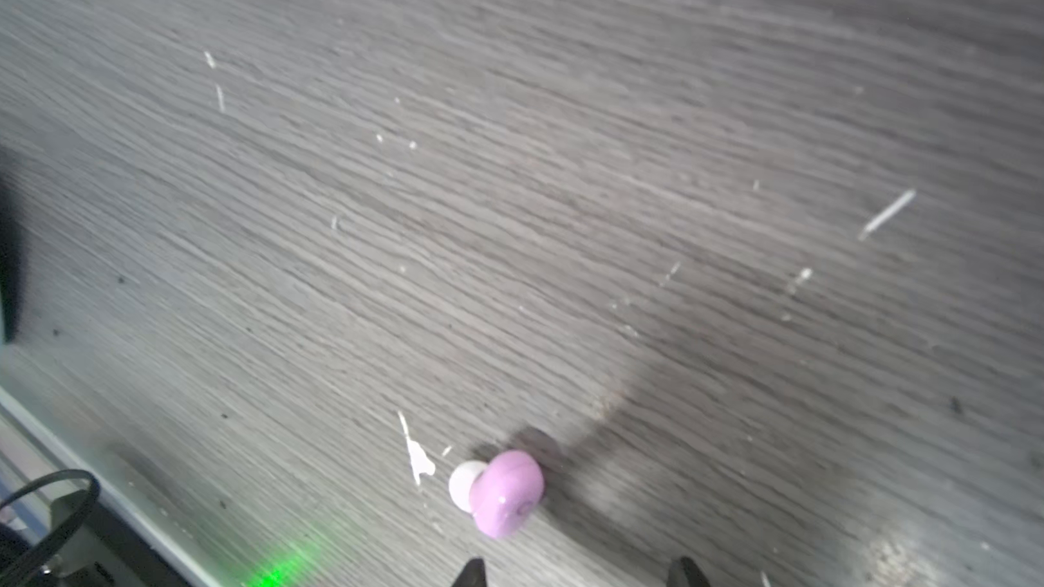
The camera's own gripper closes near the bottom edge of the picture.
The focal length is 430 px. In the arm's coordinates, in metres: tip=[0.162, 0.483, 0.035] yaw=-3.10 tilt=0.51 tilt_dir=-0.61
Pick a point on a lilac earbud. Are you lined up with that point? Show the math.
Lilac earbud: at (506, 492)
Where the gripper would land: (607, 534)
Error right in the image ≈ -0.022 m
Error up in the image ≈ 0.012 m
Image right, in the arm's axes = (cos(yaw), sin(yaw)) = (cos(-3.10), sin(-3.10)) = (-0.999, -0.042)
Image up, in the arm's axes = (-sin(yaw), cos(yaw)) = (0.042, -0.999)
Move = error right · image right + error up · image up = -0.022 · (-0.999, -0.042) + 0.012 · (0.042, -0.999) = (0.022, -0.011) m
New position = tip + move = (0.162, 0.483) + (0.022, -0.011) = (0.184, 0.472) m
Length of the move = √(0.022² + (-0.011)²) = 0.025 m
Lined up (within 0.02 m)? 0.025 ≥ 0.02, so no
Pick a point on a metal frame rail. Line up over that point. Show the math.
Metal frame rail: at (191, 564)
Where the gripper would land: (607, 534)
Error right in the image ≈ -0.184 m
Error up in the image ≈ -0.055 m
Image right, in the arm's axes = (cos(yaw), sin(yaw)) = (cos(-3.10), sin(-3.10)) = (-0.999, -0.042)
Image up, in the arm's axes = (-sin(yaw), cos(yaw)) = (0.042, -0.999)
Move = error right · image right + error up · image up = -0.184 · (-0.999, -0.042) + (-0.055) · (0.042, -0.999) = (0.182, 0.063) m
New position = tip + move = (0.162, 0.483) + (0.182, 0.063) = (0.344, 0.546) m
Length of the move = √(0.182² + 0.063²) = 0.193 m
Lined up before the move (within 0.02 m)? 0.193 ≥ 0.02, so no
